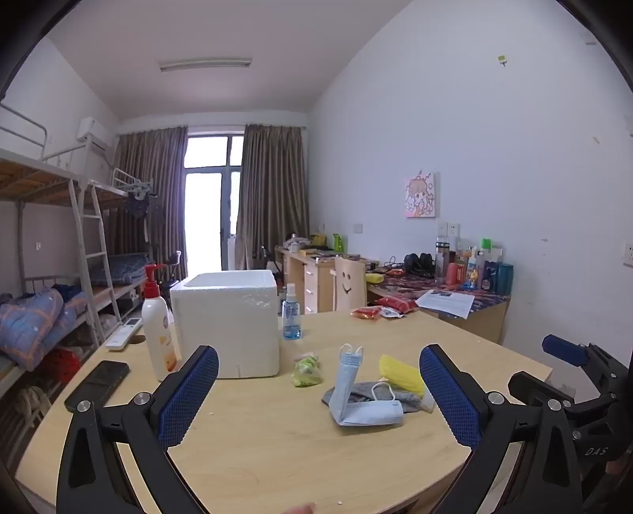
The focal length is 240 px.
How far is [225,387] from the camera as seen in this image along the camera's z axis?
1.147 feet

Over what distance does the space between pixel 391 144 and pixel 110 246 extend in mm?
4130

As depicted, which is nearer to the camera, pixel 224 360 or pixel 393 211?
pixel 224 360

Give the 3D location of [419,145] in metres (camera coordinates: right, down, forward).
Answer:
(0.705, -0.914, 1.431)

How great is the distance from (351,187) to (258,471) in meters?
2.550

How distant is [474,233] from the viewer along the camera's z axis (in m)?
1.119

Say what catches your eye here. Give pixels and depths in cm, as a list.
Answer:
- white foam box [228, 320]: 35.6 cm
- pale wooden tabletop [277, 447]: 23.7 cm

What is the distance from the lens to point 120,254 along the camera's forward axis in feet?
9.511

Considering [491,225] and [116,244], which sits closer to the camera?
[491,225]

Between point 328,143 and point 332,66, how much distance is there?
1.135m

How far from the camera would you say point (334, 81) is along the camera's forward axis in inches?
100.78

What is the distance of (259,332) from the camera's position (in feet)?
1.220

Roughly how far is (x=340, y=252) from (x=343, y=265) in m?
1.434

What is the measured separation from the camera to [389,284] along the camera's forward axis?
114.2 cm

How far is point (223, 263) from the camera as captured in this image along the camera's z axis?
3.711m

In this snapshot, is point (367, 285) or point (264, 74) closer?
point (367, 285)

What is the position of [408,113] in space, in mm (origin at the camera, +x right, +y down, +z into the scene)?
(681, -1224, 1450)

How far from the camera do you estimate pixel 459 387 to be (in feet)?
0.232
